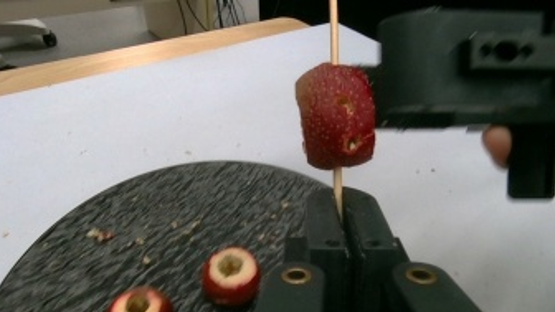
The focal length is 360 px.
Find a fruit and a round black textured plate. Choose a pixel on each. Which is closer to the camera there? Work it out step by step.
Fruit: at (332, 86), depth ~ 8.2 cm
Round black textured plate: at (190, 210), depth ~ 23.3 cm
Compare the depths: 8.2 < 23.3
Closer: fruit
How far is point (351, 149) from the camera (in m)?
0.083
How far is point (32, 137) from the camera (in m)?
0.283
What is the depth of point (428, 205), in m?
0.281
